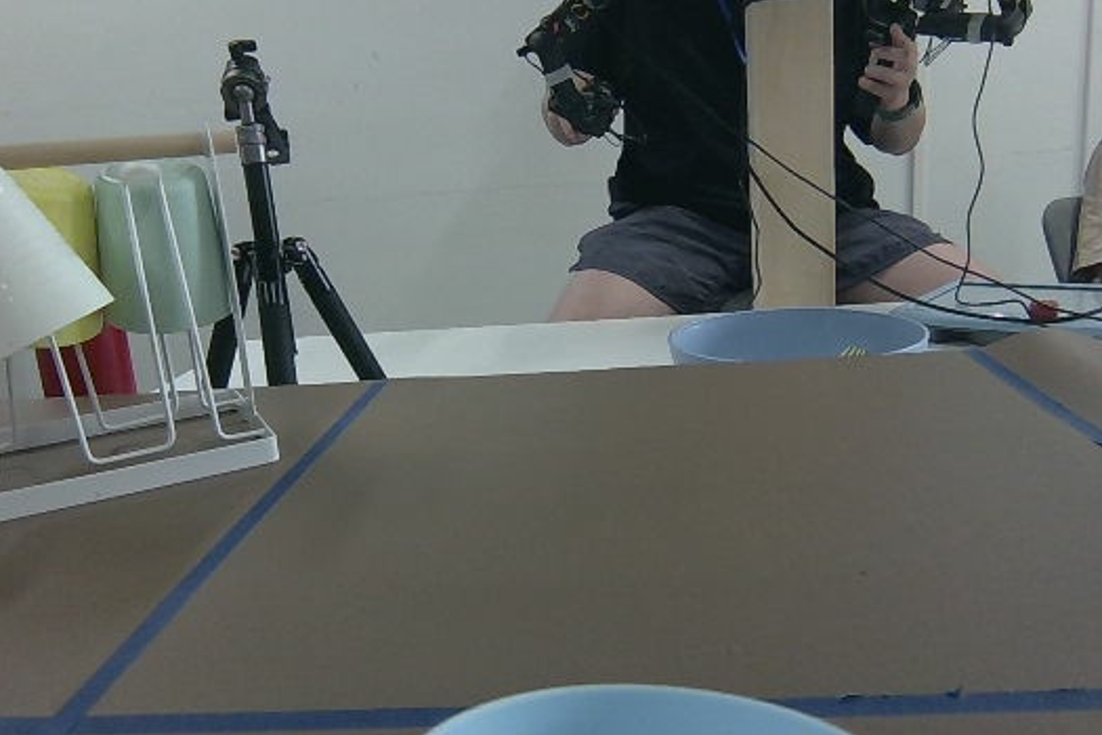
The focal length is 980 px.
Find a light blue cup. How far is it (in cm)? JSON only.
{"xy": [788, 332], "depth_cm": 84.3}
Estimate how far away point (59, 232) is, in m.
0.498
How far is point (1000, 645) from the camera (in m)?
0.303
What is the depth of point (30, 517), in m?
0.470
